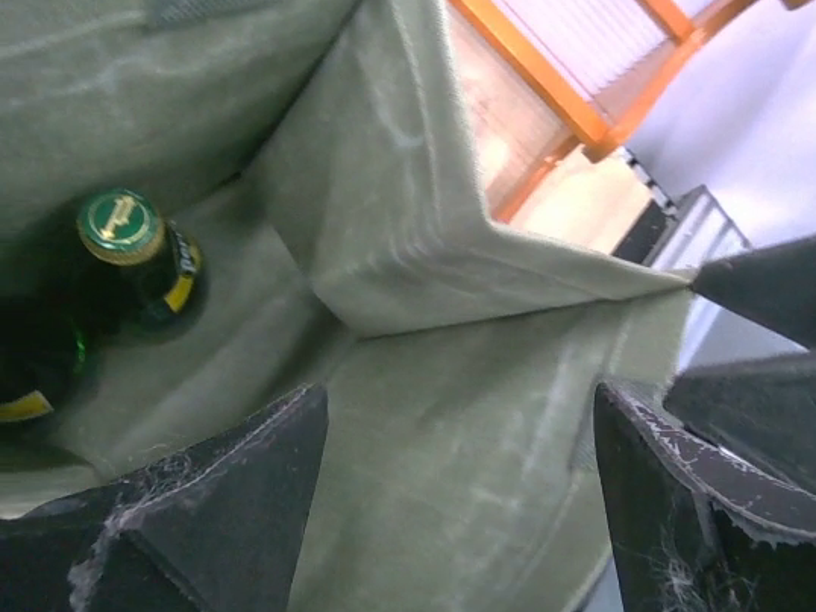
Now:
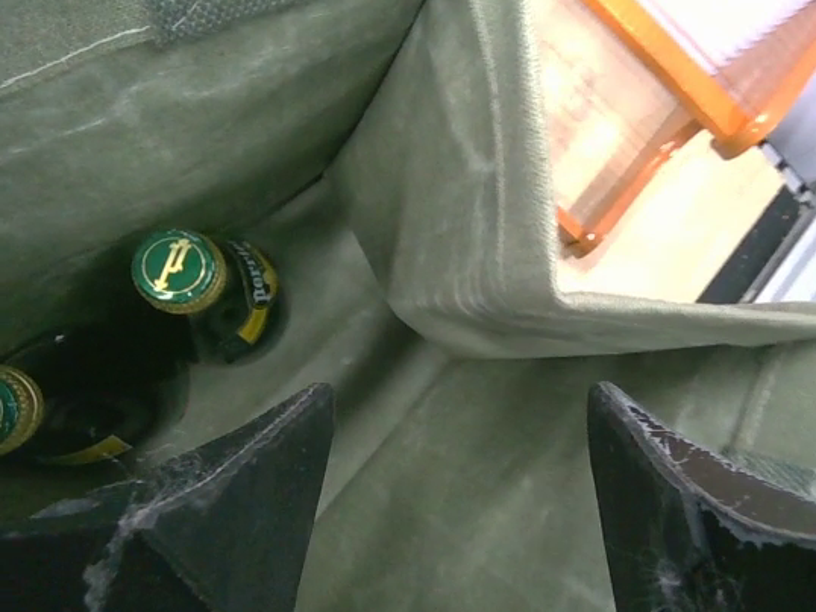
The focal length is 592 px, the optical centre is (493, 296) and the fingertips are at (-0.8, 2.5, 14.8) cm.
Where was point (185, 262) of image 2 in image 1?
[130, 217]
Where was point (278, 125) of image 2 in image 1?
[219, 111]
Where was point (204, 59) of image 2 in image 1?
[177, 44]
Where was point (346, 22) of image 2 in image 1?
[290, 25]
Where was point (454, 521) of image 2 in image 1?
[375, 466]
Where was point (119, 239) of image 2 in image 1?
[60, 206]
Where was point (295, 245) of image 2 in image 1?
[212, 235]
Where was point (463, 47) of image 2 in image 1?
[387, 53]
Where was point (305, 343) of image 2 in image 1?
[222, 328]
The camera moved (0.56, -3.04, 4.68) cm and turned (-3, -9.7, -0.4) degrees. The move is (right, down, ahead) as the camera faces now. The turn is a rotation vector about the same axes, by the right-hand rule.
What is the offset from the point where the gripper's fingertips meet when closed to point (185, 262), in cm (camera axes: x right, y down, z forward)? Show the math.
Match in image 1: (130, 217)
Lens distortion: small
With the camera's turn undone = (130, 217) rotated by (3, 9.7, 0.4) degrees = (254, 191)
Shift in y = 191 - 262 = -71 px
Pixels from centre = 191 - 296 = -105 px
Depth = (focal length * move down - pixels from centre * move ahead) / shift = (592 * (-3.04) - (-105) * 4.68) / (-71) = (-1799.68 - (-491.4)) / (-71) = -1308.28 / (-71) = 18.4 cm
Right of the camera = (x - centre x) * depth / focal length = (185 - 493) * 18.4 / 592 = -9.6 cm
Down from the camera = (y - centre y) * depth / focal length = (262 - 296) * 18.4 / 592 = -1.1 cm
From the fingertips = (right, down, depth) - fingertips = (-9.6, -1.1, 18.4) - (-0.8, 2.5, 14.8) = (-8.8, -3.6, 3.6) cm
Would closing now pinch that exact spot? no
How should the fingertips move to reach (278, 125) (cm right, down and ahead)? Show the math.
Match in image 1: (219, 111)
Lens distortion: small
With the camera's turn undone = (219, 111) rotated by (3, 9.7, 0.4) degrees = (331, 87)
Shift in x = 331 - 278 = 53 px
Pixels from centre = 331 - 493 = -162 px
Depth = (focal length * move right - pixels from centre * move ahead) / shift = (592 * 0.56 - (-162) * 4.68) / 53 = (331.52 - (-758.16)) / 53 = 1089.68 / 53 = 20.6 cm
Right of the camera = (x - centre x) * depth / focal length = (278 - 493) * 20.6 / 592 = -7.5 cm
Down from the camera = (y - centre y) * depth / focal length = (125 - 296) * 20.6 / 592 = -6.0 cm
From the fingertips = (right, down, depth) - fingertips = (-7.5, -6.0, 20.6) - (-0.8, 2.5, 14.8) = (-6.7, -8.5, 5.8) cm
Would closing now pinch that exact spot? no
